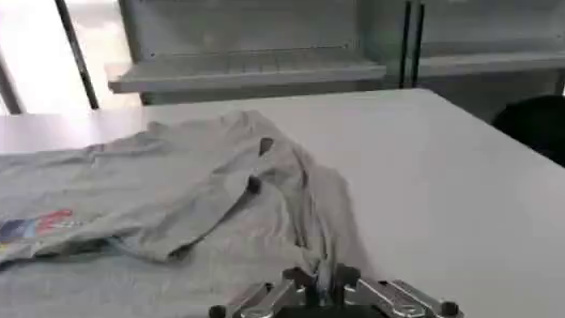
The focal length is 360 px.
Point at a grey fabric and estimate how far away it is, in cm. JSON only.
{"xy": [58, 307], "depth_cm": 23.9}
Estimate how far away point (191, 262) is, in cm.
27.5
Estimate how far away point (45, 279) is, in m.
0.261
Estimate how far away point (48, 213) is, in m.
0.340
